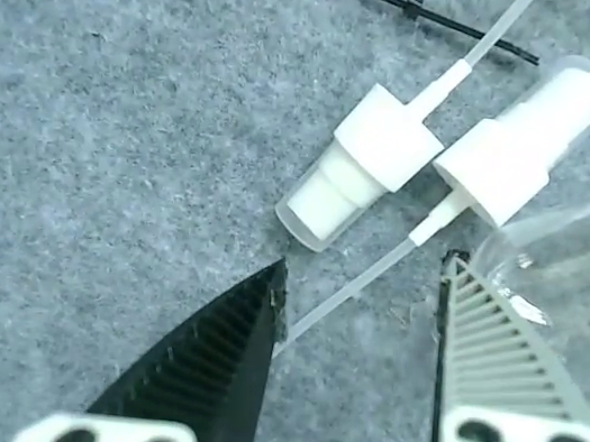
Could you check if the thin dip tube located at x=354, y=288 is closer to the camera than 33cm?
Yep
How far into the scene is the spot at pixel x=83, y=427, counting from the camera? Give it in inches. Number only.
3.1
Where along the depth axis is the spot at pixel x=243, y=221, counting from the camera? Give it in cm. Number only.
14.7
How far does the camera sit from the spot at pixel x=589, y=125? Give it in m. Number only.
0.123
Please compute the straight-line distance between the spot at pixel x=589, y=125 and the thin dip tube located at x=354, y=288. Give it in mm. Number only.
74
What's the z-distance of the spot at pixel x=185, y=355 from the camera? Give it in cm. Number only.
9.9
